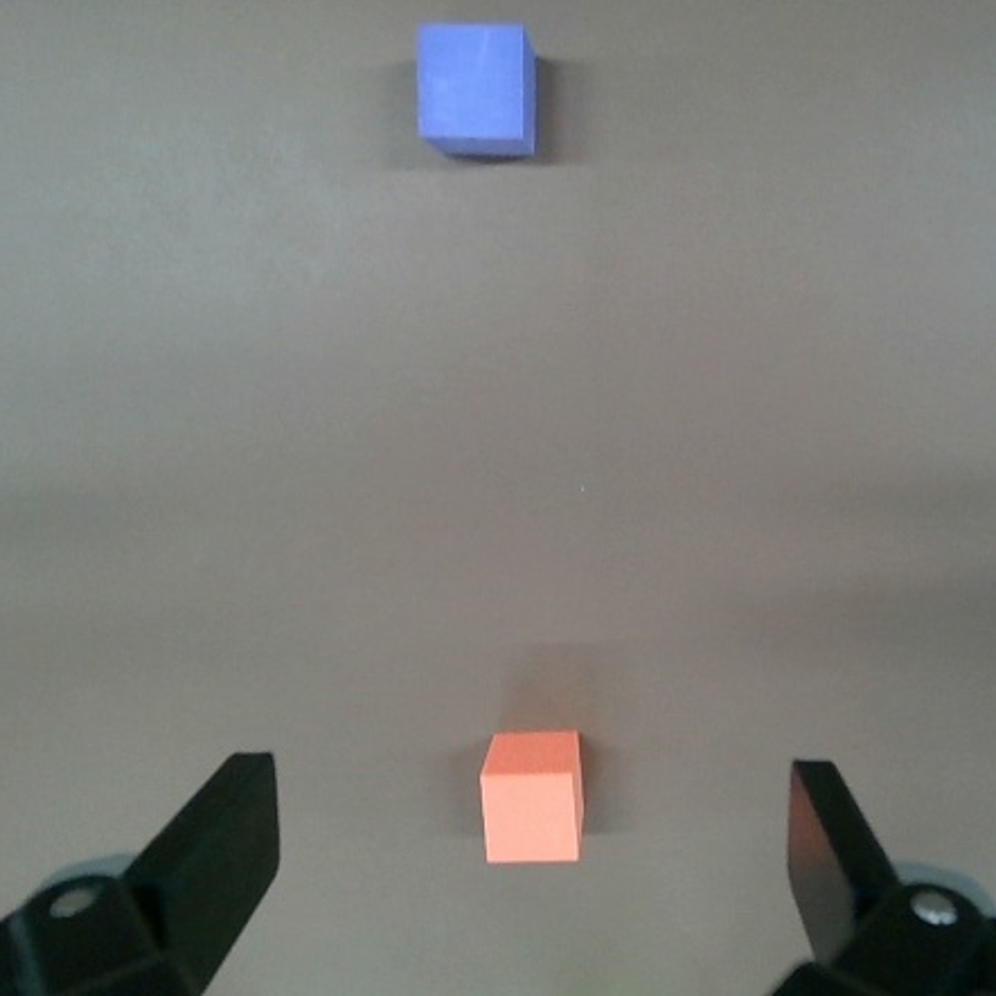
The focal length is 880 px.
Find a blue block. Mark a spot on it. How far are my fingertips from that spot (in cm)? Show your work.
Where the fingertips would meet: at (540, 776), depth: about 16.4 cm
Blue block: at (474, 66), depth: about 47.4 cm
Forward = object depth - fingertip depth = 47.4 - 16.4 = 31.0 cm
Right of the fingertips: about -5.7 cm
Down from the fingertips: about -27.4 cm
Distance = sqrt(forward^2 + right^2 + down^2) = sqrt(31.0^2 + (-5.7)^2 + (-27.4)^2) = 41.8 cm
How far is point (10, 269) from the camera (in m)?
0.567
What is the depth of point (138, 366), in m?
0.576
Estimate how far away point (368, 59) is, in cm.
53.7
